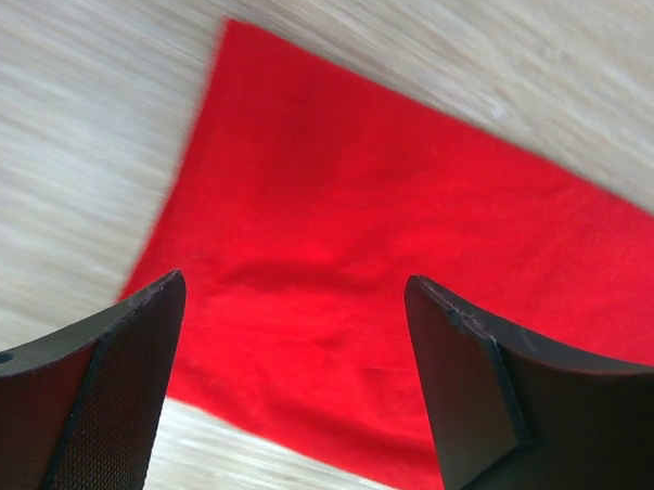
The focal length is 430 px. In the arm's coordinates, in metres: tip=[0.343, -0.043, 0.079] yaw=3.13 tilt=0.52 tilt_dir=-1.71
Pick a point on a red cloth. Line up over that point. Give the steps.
Red cloth: at (324, 187)
Where the gripper would land: (289, 218)
Error right in the picture: about 0.018 m
Error up in the picture: about 0.015 m
Picture right, in the arm's axes = (cos(yaw), sin(yaw)) = (cos(3.13), sin(3.13)) = (-1.000, 0.012)
Picture up, in the arm's axes = (-sin(yaw), cos(yaw)) = (-0.012, -1.000)
Move = error right * picture right + error up * picture up = 0.018 * (-1.000, 0.012) + 0.015 * (-0.012, -1.000) = (-0.018, -0.015) m
Target = tip + move = (0.343, -0.043) + (-0.018, -0.015) = (0.325, -0.058) m
Length of the move = sqrt((-0.018)^2 + (-0.015)^2) = 0.023 m
Lined up already (within 0.02 m)? 0.023 >= 0.02, so no
